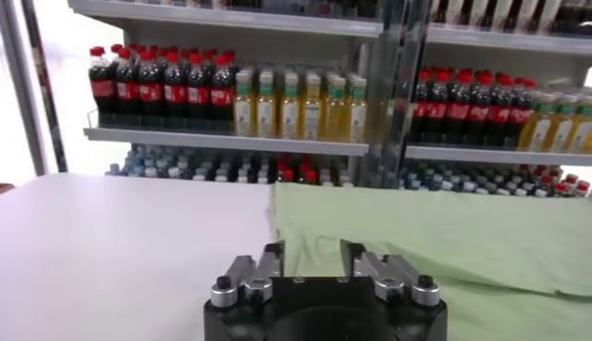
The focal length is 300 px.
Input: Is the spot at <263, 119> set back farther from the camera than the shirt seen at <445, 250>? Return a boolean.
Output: true
